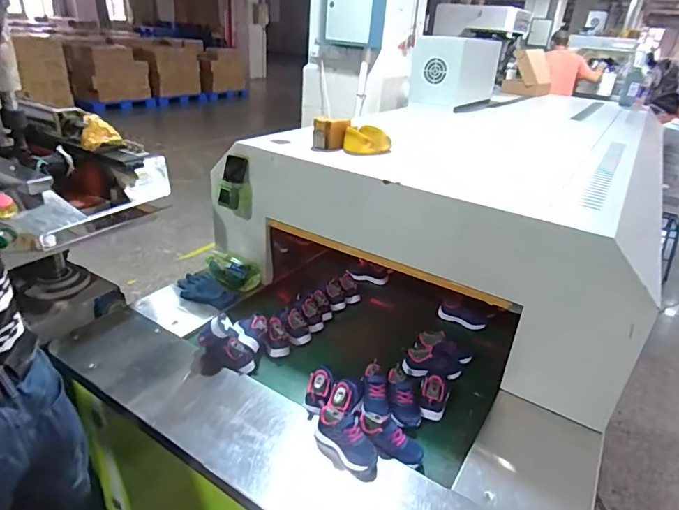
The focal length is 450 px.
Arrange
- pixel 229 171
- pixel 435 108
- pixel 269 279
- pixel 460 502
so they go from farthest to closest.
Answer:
pixel 435 108, pixel 269 279, pixel 229 171, pixel 460 502

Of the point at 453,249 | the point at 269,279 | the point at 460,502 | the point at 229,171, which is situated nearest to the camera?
the point at 460,502

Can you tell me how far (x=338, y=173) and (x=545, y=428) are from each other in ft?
2.765

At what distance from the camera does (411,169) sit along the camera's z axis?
51.26 inches

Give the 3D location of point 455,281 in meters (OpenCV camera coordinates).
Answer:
(0.301, 0.068, 1.165)

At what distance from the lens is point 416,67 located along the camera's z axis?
7.567 ft

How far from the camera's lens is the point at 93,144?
1.268 m

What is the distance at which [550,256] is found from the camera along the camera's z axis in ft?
3.431

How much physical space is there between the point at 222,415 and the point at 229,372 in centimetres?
16.1

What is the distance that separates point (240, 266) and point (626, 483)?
178.9 cm

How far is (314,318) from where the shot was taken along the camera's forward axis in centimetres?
138.0

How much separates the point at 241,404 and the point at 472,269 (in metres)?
0.652

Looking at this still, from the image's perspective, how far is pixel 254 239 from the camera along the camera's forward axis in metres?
1.467

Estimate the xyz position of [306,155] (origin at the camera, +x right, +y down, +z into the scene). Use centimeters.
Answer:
(-10.0, -29.6, 133.0)

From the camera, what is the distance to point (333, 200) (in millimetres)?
1339

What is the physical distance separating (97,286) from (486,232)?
126.5cm

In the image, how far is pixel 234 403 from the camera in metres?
1.051

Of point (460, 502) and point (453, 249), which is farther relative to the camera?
point (453, 249)

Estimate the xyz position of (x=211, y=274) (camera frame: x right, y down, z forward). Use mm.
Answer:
(-437, 68, 1532)

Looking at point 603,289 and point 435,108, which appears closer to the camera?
point 603,289

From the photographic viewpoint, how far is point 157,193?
4.229ft

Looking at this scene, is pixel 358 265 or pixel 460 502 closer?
pixel 460 502

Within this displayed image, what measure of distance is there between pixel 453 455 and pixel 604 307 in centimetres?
47.1
